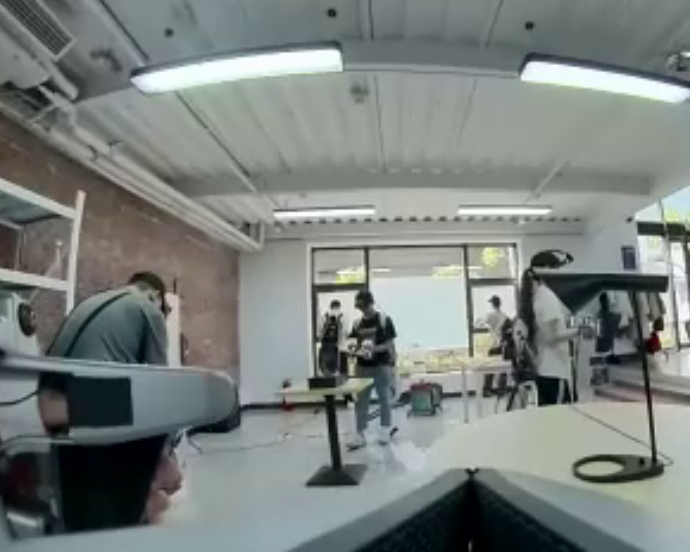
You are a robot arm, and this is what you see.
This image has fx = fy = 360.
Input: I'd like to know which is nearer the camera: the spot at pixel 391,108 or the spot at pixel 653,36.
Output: the spot at pixel 653,36
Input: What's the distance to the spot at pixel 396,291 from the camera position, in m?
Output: 4.35 metres
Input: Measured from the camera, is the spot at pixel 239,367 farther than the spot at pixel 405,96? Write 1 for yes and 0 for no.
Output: 1
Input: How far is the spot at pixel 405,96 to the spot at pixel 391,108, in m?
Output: 0.16 metres
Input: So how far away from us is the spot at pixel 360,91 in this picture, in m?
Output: 2.17 metres
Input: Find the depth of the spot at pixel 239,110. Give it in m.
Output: 2.47 metres
